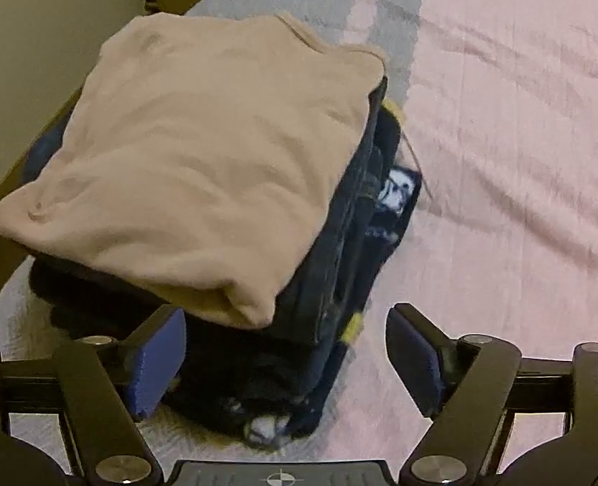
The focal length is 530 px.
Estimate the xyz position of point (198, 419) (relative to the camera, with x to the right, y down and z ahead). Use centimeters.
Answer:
(-7.6, 13.9, 40.0)

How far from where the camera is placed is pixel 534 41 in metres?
0.649

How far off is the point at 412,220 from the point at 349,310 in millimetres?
135

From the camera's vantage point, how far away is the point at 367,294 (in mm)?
471

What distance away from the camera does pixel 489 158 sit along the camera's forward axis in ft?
1.819

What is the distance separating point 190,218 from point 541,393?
0.803 feet

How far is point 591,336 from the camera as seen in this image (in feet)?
1.410

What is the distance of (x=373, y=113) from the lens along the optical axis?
1.285 ft

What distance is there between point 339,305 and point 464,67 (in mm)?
414

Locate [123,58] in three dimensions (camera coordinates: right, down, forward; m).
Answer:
(-0.138, -0.145, 0.391)

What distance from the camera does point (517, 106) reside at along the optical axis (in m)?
0.592

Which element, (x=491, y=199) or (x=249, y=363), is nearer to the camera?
(x=249, y=363)

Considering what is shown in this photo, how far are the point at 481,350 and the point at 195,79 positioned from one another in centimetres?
32.2

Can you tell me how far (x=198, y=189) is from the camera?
0.313 m

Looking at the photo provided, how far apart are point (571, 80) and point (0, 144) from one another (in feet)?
4.728

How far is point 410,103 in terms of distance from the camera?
1.990 feet

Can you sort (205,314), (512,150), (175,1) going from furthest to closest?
(175,1), (512,150), (205,314)

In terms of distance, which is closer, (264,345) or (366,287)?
(264,345)

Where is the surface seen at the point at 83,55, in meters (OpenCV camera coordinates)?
(-0.692, -0.595, 1.554)

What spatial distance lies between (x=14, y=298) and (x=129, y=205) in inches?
10.32

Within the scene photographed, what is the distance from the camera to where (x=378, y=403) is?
1.350ft

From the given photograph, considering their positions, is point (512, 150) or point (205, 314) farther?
point (512, 150)

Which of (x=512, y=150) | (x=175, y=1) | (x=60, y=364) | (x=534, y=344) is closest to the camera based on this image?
(x=60, y=364)
